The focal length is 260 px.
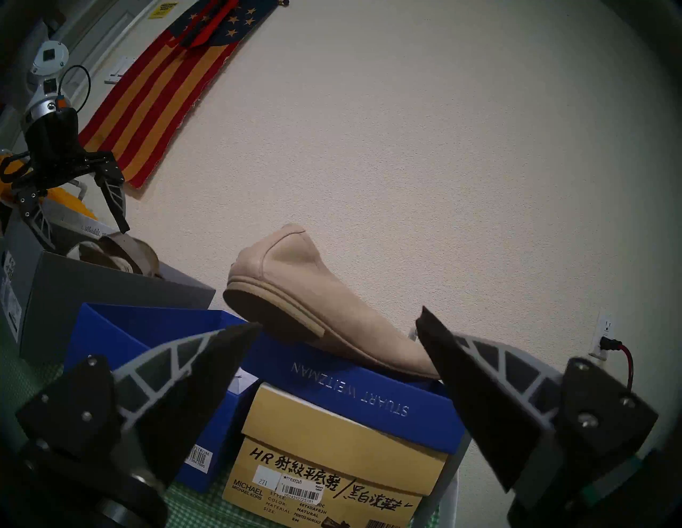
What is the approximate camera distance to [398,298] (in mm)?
511

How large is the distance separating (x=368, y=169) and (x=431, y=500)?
548mm

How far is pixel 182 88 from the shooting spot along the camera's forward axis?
24.13 inches

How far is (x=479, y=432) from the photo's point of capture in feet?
0.227

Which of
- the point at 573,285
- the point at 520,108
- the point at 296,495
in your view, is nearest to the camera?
the point at 296,495

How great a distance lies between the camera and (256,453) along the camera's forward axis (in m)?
0.154

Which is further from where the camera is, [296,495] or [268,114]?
[268,114]

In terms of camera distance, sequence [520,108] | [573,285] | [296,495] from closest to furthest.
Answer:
[296,495]
[573,285]
[520,108]

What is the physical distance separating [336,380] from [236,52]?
848mm

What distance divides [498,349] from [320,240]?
47.5 centimetres

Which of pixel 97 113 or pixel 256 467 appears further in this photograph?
pixel 97 113

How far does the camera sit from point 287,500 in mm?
147

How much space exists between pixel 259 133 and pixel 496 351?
64.6cm

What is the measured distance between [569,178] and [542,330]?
14.67 inches

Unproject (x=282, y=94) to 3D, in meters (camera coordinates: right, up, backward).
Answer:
(-0.134, 0.402, -0.601)

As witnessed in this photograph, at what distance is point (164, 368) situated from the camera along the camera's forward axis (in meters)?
0.070

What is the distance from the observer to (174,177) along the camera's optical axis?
0.576 meters

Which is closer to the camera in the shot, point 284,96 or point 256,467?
point 256,467

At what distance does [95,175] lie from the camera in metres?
0.286

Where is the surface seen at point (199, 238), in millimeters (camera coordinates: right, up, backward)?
(-302, 43, -549)

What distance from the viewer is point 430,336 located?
0.092m

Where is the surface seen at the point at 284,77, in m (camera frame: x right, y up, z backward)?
(-0.133, 0.456, -0.609)

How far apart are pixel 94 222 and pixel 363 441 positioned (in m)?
0.502
